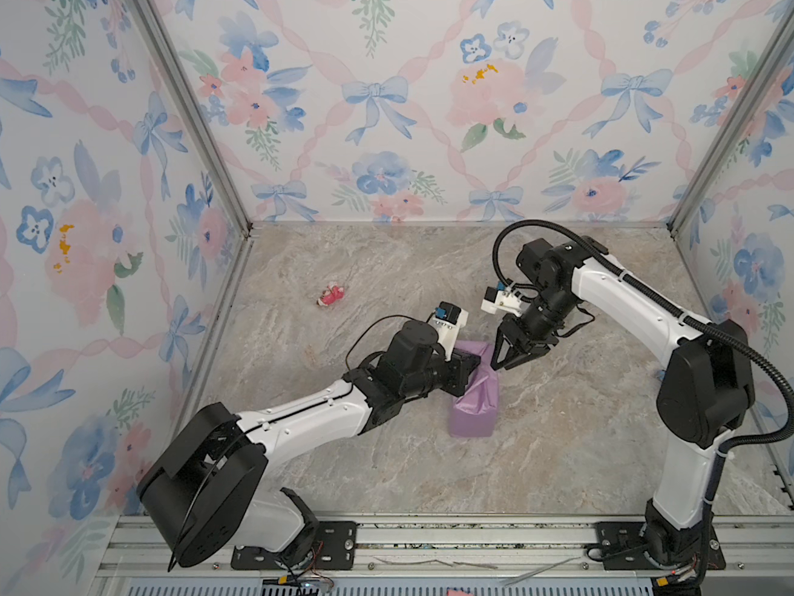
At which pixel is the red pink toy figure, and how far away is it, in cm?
(331, 293), 106.2 cm
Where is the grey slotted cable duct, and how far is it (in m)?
(233, 594), 0.714 m
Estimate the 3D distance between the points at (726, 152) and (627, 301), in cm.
73.4
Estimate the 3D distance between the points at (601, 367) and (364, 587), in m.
0.618
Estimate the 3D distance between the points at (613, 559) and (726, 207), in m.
0.830
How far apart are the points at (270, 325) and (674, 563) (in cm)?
88.7
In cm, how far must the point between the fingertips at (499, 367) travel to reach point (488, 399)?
6.5
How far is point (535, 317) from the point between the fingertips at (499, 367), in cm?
13.0
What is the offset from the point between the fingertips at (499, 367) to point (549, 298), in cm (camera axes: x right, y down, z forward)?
6.9, -12.9, -8.4
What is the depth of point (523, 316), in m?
0.771
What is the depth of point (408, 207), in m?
1.247
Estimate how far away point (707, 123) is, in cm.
105.7
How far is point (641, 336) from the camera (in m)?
0.570
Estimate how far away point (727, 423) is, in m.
0.526
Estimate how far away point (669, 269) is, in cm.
115.8
